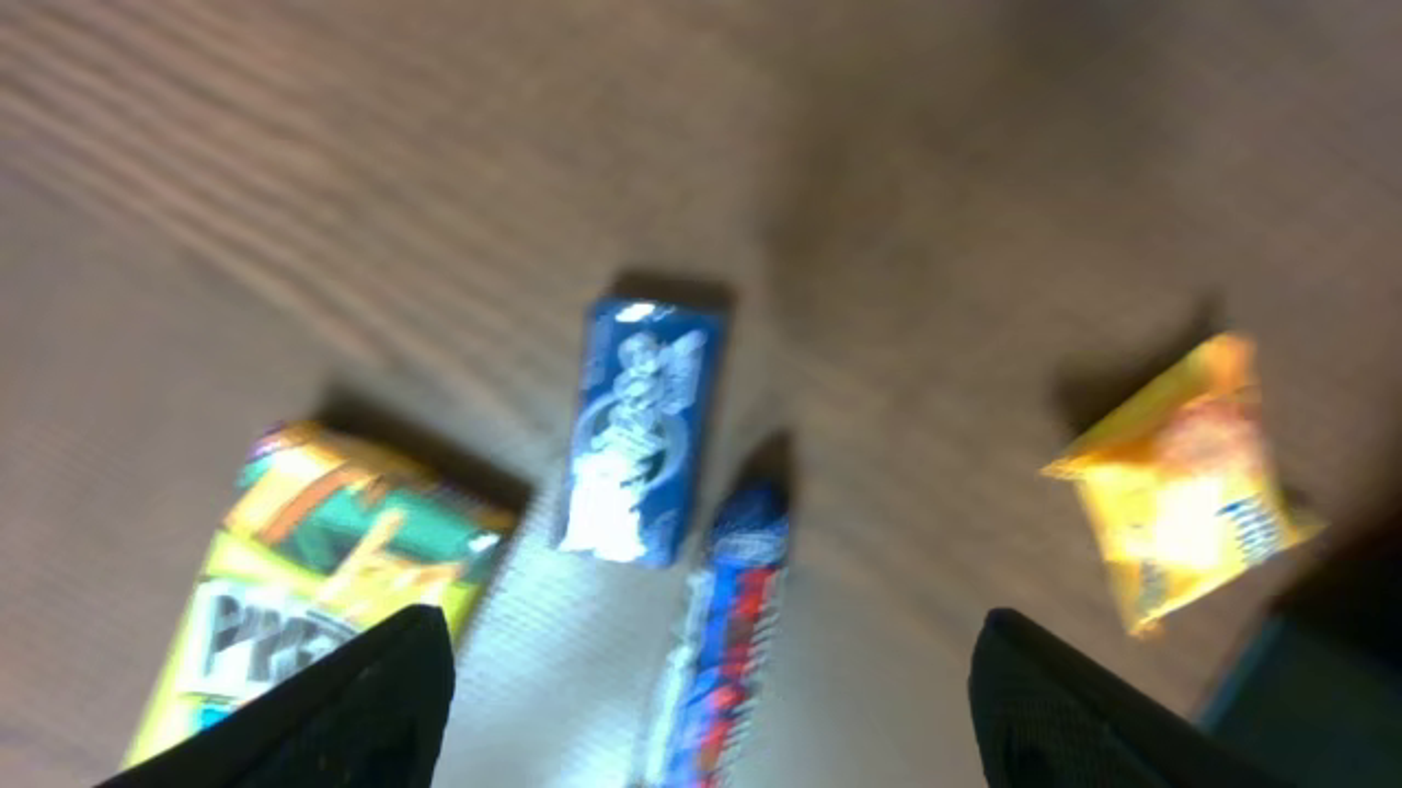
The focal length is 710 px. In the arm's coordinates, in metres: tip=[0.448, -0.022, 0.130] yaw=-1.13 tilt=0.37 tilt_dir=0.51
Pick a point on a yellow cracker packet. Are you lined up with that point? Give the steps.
Yellow cracker packet: pixel (1170, 471)
Spot straight below the gripper: (714, 460)
Gap right in the picture ~ 0.125 m
Gap up in the picture ~ 0.005 m
Picture right, in the arm's axes = (cos(yaw), sin(yaw)) = (cos(-1.13), sin(-1.13)) = (0.427, -0.904)
Picture up, in the arm's axes = (-sin(yaw), cos(yaw)) = (0.904, 0.427)
Move = gap right * picture right + gap up * picture up = 0.125 * (0.427, -0.904) + 0.005 * (0.904, 0.427) = (0.058, -0.111) m
New position = tip + move = (0.448, -0.022) + (0.058, -0.111) = (0.506, -0.133) m
Length of the move = sqrt(0.058**2 + (-0.111)**2) = 0.125 m
Lined up (within 0.02 m)? 0.125 >= 0.02, so no
